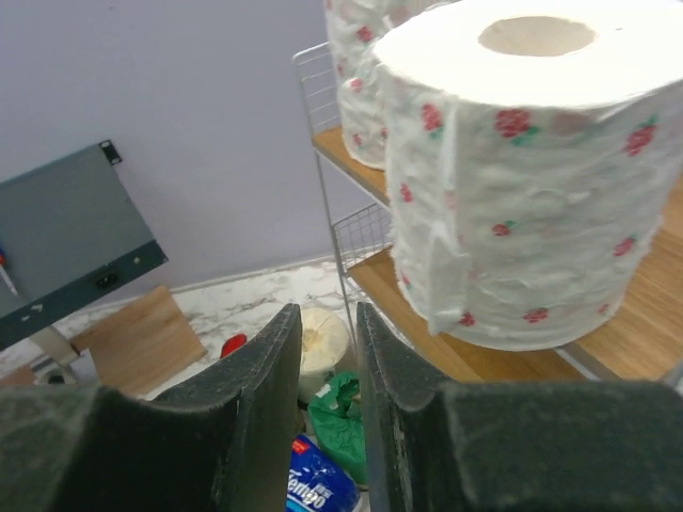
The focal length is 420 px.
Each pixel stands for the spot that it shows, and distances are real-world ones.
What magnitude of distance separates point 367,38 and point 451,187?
15.5 centimetres

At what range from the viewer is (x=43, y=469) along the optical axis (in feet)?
0.10

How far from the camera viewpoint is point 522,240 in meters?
0.14

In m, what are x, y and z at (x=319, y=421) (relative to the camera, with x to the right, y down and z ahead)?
(-0.029, 0.191, 0.489)

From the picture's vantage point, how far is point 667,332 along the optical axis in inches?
7.09

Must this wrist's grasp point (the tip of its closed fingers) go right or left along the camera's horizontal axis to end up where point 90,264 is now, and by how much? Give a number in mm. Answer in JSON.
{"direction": "left", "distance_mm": 288}

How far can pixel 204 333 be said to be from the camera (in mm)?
772

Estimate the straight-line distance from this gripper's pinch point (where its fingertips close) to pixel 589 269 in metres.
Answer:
0.10

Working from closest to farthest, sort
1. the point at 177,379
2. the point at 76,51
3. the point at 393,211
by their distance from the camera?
the point at 393,211 → the point at 76,51 → the point at 177,379

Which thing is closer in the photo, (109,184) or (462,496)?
(462,496)

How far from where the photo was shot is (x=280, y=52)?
2.029ft

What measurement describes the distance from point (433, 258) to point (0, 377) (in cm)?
92.8

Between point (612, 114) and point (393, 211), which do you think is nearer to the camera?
point (612, 114)

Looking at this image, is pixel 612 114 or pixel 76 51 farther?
pixel 76 51

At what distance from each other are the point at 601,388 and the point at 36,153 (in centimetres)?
83.0

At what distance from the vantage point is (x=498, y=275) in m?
0.15

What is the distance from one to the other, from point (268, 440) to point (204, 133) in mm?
678

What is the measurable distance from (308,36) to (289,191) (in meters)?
0.26

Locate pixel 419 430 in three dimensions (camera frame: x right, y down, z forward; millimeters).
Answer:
(8, 18, 44)

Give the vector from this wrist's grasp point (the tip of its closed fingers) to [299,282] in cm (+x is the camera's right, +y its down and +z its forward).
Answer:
(-8.2, 2.7, 67.6)

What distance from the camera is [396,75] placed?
13.9 centimetres

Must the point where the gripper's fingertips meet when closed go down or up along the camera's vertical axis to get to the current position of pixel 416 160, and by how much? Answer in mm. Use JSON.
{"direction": "up", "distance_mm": 54}

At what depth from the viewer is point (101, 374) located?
727 millimetres

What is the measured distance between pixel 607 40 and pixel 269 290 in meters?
0.74

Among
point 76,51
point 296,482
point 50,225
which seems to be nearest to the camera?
point 296,482

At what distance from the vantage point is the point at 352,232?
0.85m

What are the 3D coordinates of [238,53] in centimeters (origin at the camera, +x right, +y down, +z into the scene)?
(-15.6, -30.1, 61.3)
